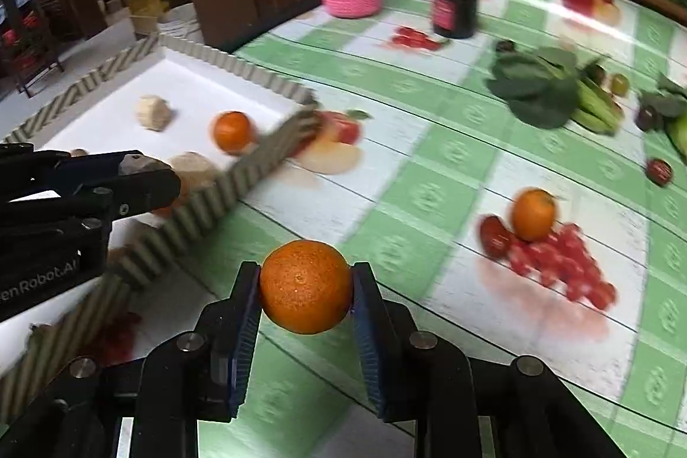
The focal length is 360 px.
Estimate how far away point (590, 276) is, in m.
0.16
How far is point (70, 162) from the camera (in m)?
0.15
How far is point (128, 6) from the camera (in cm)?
200.2
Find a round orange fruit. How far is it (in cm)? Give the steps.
Location: (232, 131)
Edges: (217, 145), (248, 117)
Apparent size = sqrt((248 - 217)**2 + (145 - 117)**2) = 42 px
Actual size ~ 3.0 cm
Depth = focal length * actual size / apparent size = 360 * 3.0 / 42 = 25.7 cm
